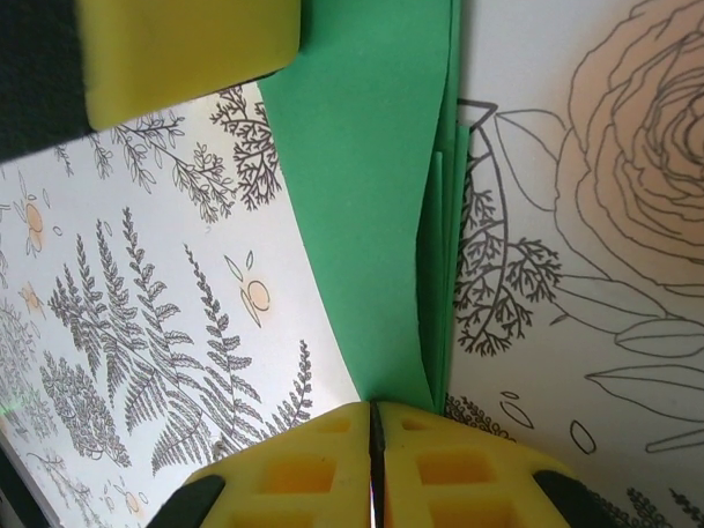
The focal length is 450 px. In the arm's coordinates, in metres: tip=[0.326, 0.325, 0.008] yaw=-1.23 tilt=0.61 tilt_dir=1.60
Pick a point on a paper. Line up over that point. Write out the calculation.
Paper: at (382, 205)
Spot straight below the gripper: (380, 420)
Offset right in the picture ≈ 0.002 m
Offset up in the picture ≈ 0.046 m
Picture right, in the arm's axes = (cos(yaw), sin(yaw)) = (cos(-1.23), sin(-1.23)) = (0.334, -0.942)
Picture up, in the arm's axes = (-sin(yaw), cos(yaw)) = (0.942, 0.334)
Move = offset right × picture right + offset up × picture up = 0.002 × (0.334, -0.942) + 0.046 × (0.942, 0.334) = (0.044, 0.013) m
Target = tip + move = (0.326, 0.325) + (0.044, 0.013) = (0.370, 0.338) m
Length of the move = √(0.044² + 0.013²) = 0.046 m
Lined up to begin with (within 0.02 m)? 0.046 ≥ 0.02, so no
